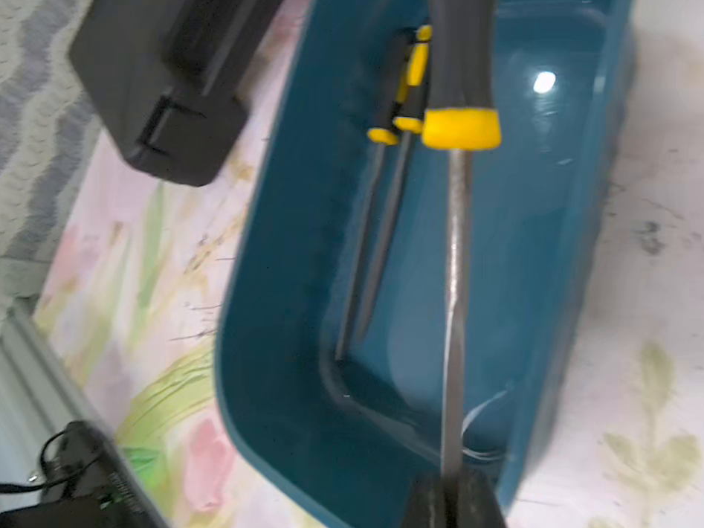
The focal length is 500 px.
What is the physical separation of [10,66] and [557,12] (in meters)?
0.526

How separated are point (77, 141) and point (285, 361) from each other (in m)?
0.438

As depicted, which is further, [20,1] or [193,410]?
[20,1]

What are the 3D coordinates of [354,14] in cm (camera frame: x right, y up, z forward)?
(0.3, 12.8, 26.8)

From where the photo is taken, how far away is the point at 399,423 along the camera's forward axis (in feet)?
0.845

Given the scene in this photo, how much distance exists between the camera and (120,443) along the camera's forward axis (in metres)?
0.434

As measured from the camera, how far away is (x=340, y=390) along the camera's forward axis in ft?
0.930

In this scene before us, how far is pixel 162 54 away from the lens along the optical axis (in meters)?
0.363

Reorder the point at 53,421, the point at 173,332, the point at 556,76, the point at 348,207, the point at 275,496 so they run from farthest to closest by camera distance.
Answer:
the point at 53,421 > the point at 173,332 > the point at 275,496 > the point at 348,207 > the point at 556,76

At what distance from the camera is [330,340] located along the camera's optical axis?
29.5cm

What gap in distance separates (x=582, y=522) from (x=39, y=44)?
603mm

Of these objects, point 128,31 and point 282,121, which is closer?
point 282,121

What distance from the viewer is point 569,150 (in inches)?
8.53

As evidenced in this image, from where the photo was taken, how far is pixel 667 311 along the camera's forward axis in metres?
0.184

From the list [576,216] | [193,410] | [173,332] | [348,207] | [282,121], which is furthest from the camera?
[173,332]

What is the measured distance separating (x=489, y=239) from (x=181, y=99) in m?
0.231

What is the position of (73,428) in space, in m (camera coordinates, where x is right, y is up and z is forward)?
(-0.215, -0.119, 0.461)

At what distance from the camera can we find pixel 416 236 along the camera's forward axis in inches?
10.59

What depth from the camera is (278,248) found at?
27.3 centimetres

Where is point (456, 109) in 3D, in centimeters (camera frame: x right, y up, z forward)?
(1.6, 2.1, 7.1)

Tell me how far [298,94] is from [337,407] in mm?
154

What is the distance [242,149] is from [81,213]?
9.58 inches

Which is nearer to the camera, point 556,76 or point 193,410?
point 556,76
